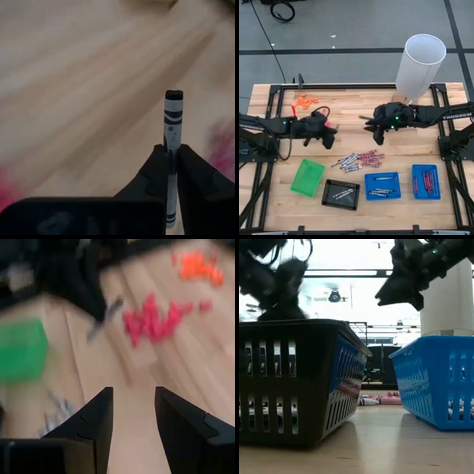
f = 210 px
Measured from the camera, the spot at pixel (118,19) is 37.1 cm away.
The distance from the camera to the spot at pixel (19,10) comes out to 31.9 cm.
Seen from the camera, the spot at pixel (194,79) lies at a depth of 34.9 cm.
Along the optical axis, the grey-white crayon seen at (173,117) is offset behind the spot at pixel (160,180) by 2.8 cm.
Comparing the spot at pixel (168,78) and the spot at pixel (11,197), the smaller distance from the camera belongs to the spot at pixel (11,197).
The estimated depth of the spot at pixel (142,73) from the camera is 32.3 cm.
